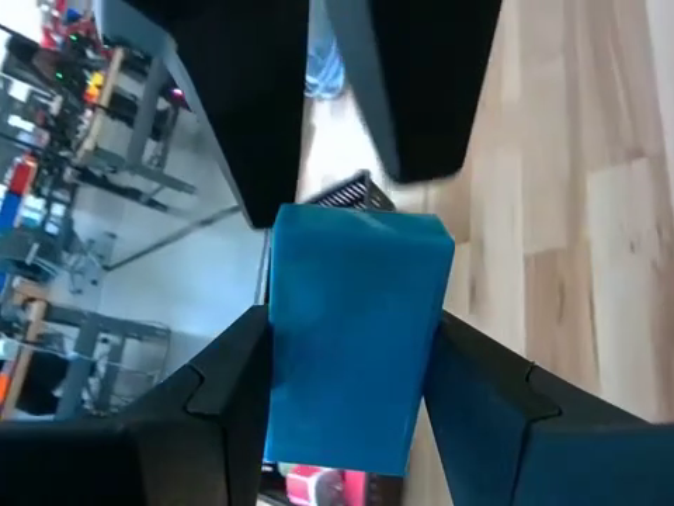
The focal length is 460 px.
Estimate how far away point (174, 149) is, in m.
3.817
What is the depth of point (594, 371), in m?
0.265
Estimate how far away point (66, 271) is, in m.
3.658
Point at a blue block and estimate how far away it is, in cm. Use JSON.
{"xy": [361, 262], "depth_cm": 8.5}
